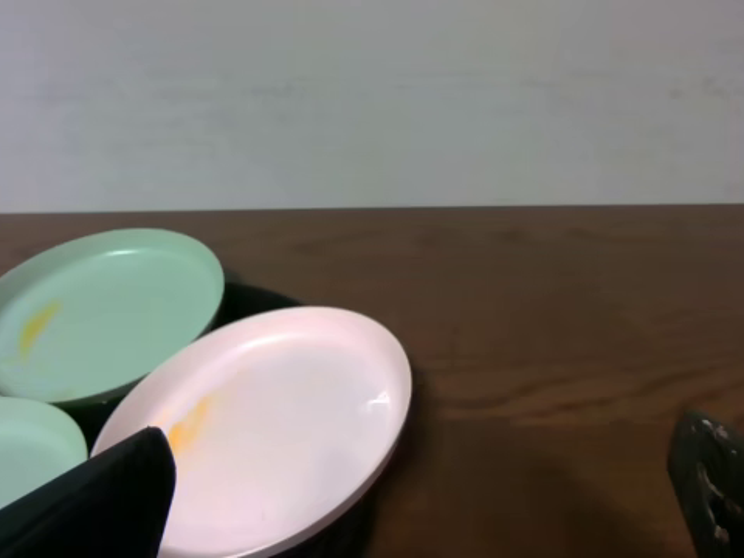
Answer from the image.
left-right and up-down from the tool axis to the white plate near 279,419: 8 centimeters to the left, 13 centimeters down
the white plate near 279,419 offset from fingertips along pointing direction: 17 centimeters
